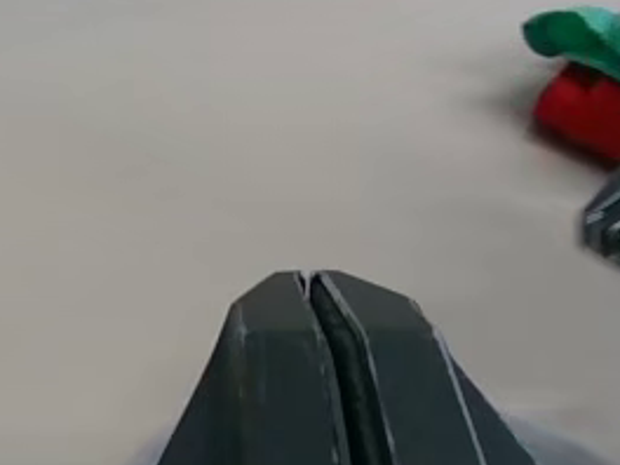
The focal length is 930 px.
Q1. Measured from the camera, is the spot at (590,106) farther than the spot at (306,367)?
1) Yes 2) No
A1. 1)

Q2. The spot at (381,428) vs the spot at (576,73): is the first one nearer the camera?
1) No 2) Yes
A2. 2)

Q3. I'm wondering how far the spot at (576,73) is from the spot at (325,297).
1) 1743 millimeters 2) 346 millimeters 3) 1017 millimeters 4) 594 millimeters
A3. 2)

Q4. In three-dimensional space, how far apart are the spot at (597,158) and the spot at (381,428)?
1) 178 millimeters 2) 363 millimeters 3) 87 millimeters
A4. 2)

